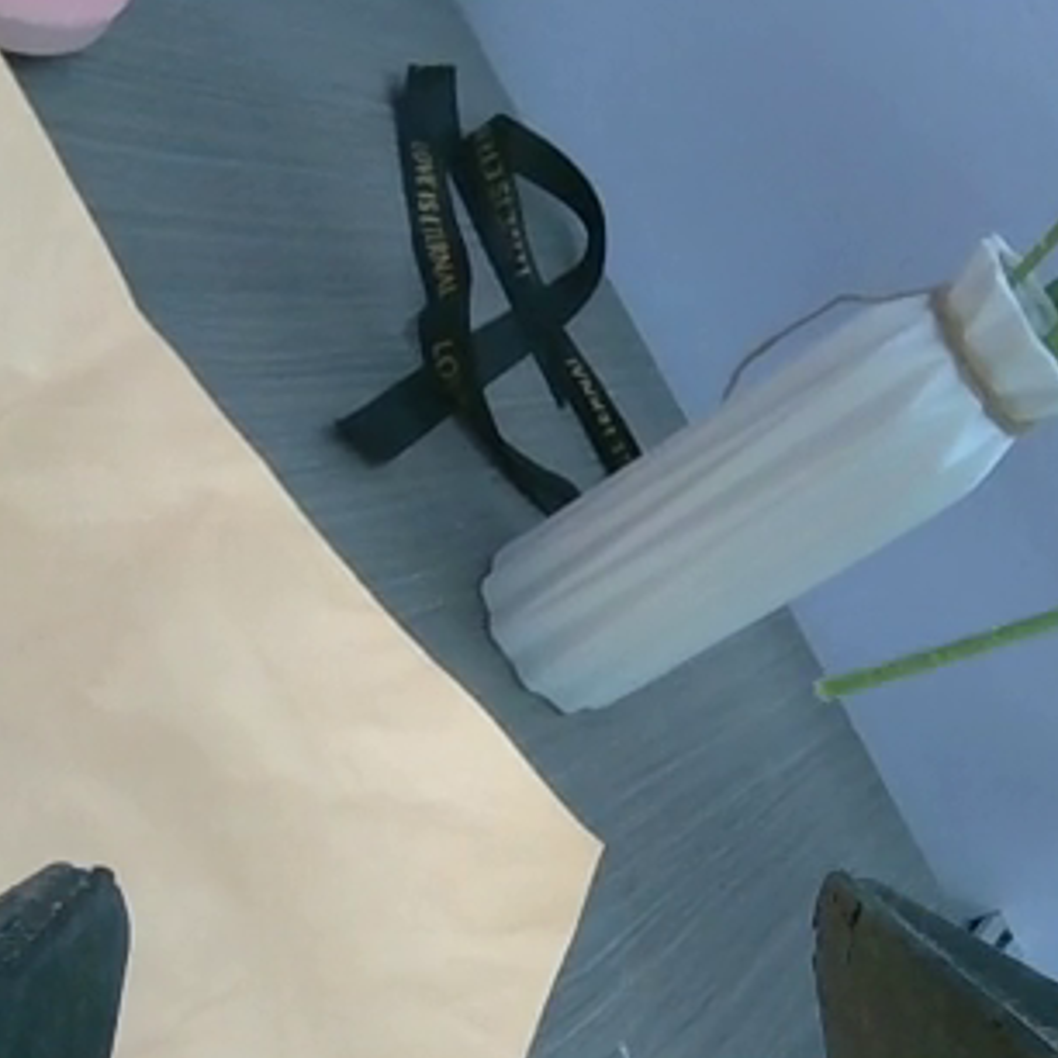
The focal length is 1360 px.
[request] Planning a pinch grasp on the vase at (x=904, y=402): how wide is it?
[reply] 75 millimetres, roughly.
[request] How much length does the vase at (x=904, y=402) have?
[reply] About 240 millimetres.
[request] The black ribbon or the vase at (x=904, y=402): which one is farther away from the camera?
[reply] I'd go with the black ribbon.
